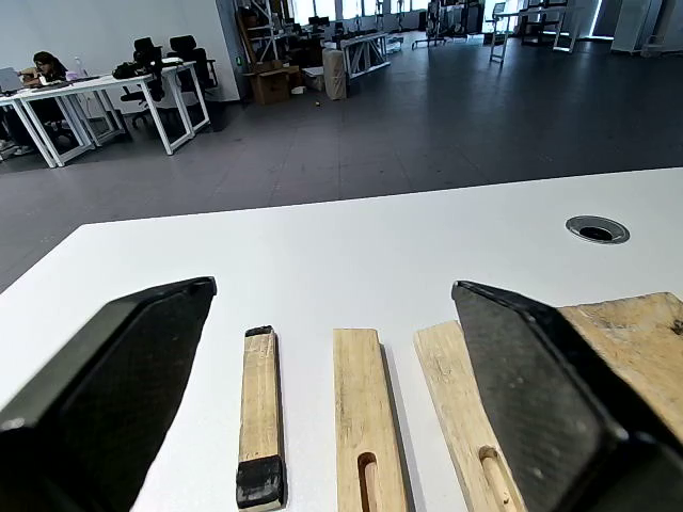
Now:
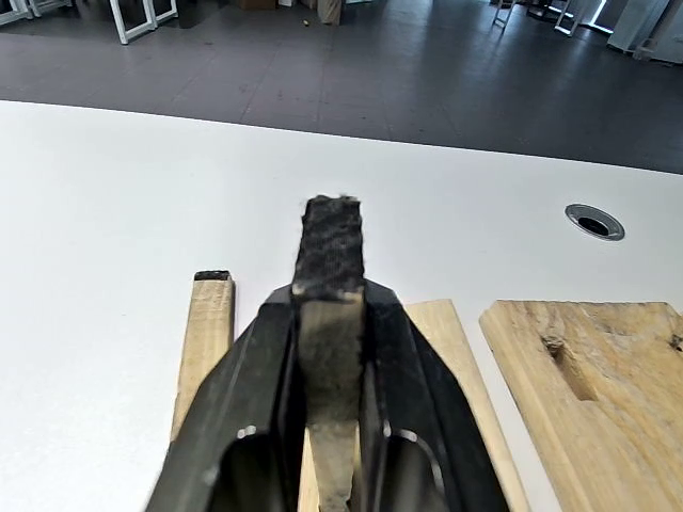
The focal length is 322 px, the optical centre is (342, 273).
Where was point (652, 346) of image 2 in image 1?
[653, 333]
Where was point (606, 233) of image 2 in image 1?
[610, 237]
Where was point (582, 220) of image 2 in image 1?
[583, 230]
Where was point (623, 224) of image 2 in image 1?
[627, 226]
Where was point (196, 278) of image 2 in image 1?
[247, 335]
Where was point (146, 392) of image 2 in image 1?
[218, 428]
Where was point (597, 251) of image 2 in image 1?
[600, 256]
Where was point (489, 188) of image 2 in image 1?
[488, 217]
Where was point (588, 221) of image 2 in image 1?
[590, 230]
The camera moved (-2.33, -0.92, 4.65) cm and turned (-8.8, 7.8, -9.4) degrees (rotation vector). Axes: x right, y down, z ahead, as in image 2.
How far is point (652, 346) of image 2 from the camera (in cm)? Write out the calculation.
Match in image 1: (653, 333)
Lens distortion: small
Corrected for the turn = (653, 333) rotated by (8.8, -7.8, 9.4) degrees = (564, 319)
Disparity in x = 564 − 652 = -88 px
Pixels from centre = 564 − 342 = 222 px
Depth = (focal length × move right − pixels from centre × move ahead) / disparity = (322 × (-2.33) − 222 × 4.65) / (-88) = (-750.26 − 1032.3) / (-88) = -1782.56 / (-88) = 20.3 cm
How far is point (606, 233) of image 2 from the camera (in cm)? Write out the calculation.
Match in image 1: (610, 237)
Lens distortion: small
Corrected for the turn = (610, 237) rotated by (8.8, -7.8, 9.4) degrees = (553, 230)
Disparity in x = 553 − 606 = -53 px
Pixels from centre = 553 − 342 = 211 px
Depth = (focal length × move right − pixels from centre × move ahead) / disparity = (322 × (-2.33) − 211 × 4.65) / (-53) = (-750.26 − 981.15) / (-53) = -1731.41 / (-53) = 32.7 cm
